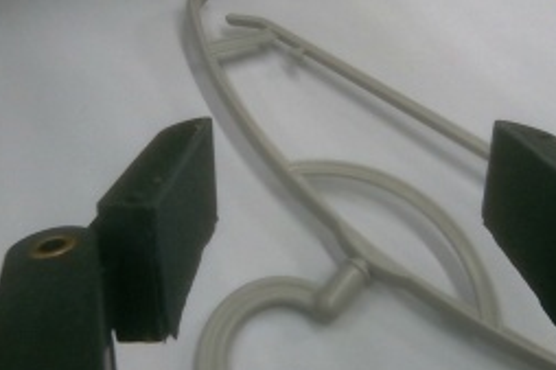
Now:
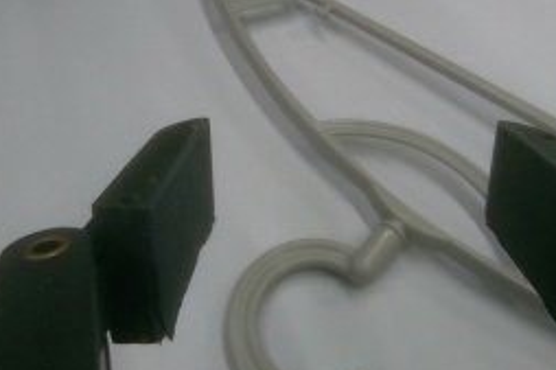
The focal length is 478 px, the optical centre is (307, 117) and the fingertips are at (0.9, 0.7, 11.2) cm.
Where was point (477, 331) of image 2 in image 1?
[436, 365]
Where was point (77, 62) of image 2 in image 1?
[58, 99]
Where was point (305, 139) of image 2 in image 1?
[276, 178]
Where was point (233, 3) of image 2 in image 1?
[210, 45]
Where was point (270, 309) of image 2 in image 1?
[239, 345]
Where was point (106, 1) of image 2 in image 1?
[87, 40]
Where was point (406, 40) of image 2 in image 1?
[375, 82]
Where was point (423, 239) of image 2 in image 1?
[386, 276]
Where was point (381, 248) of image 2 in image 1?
[346, 285]
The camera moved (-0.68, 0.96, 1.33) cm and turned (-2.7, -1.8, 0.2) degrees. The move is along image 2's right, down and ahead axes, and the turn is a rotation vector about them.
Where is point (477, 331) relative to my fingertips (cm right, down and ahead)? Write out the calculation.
Same point in image 1: (436, 365)
Lens distortion: small
Corrected for the turn = (436, 365) rotated by (2.7, 1.8, -0.2) degrees = (450, 339)
Parallax in x = 450 - 477 = -27 px
Pixels from centre = 450 - 307 = 143 px
Depth = (focal length × move right - pixels from centre × move ahead) / parallax = (478 × (-0.68) - 143 × 1.33) / (-27) = (-325.04 - 190.19) / (-27) = -515.23 / (-27) = 19.1 cm
Right of the camera = (x - centre x) × depth / focal length = (477 - 307) × 19.1 / 478 = 6.8 cm
Down from the camera = (y - centre y) × depth / focal length = (331 - 117) × 19.1 / 478 = 8.6 cm
Offset = (right, down, depth) - fingertips = (6.8, 8.6, 19.1) - (0.9, 0.7, 11.2) = (5.9, 7.9, 7.9) cm
Between the fingers? no
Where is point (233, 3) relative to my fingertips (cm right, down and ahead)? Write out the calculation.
Same point in image 1: (210, 45)
Lens distortion: small
Corrected for the turn = (210, 45) rotated by (2.7, 1.8, -0.2) degrees = (225, 23)
Parallax in y = 23 - 3 = 20 px
Pixels from centre = 23 - 117 = -94 px
Depth = (focal length × move down - pixels from centre × move ahead) / parallax = (478 × 0.96 - (-94) × 1.33) / 20 = (458.88 - (-125.02)) / 20 = 583.9 / 20 = 29.2 cm
Right of the camera = (x - centre x) × depth / focal length = (233 - 307) × 29.2 / 478 = -4.5 cm
Down from the camera = (y - centre y) × depth / focal length = (3 - 117) × 29.2 / 478 = -7.0 cm
Offset = (right, down, depth) - fingertips = (-4.5, -7.0, 29.2) - (0.9, 0.7, 11.2) = (-5.4, -7.7, 18.0) cm
Between the fingers? no
